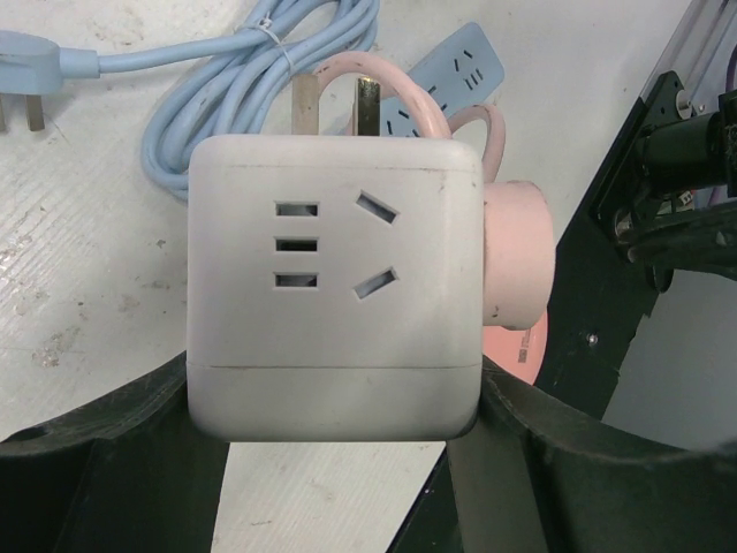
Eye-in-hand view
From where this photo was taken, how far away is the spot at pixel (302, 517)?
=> 11.0 in
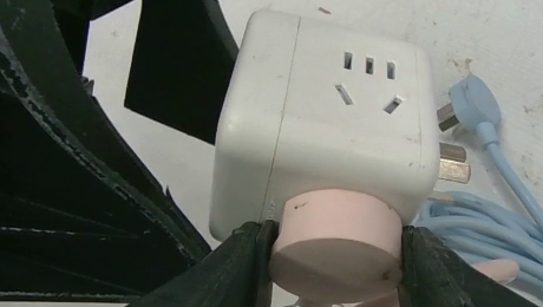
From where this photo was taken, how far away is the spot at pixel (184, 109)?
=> 9.4 in
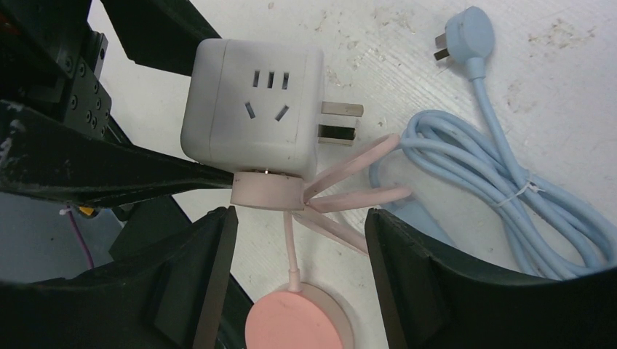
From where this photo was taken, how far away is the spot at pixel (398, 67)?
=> 10.5 in
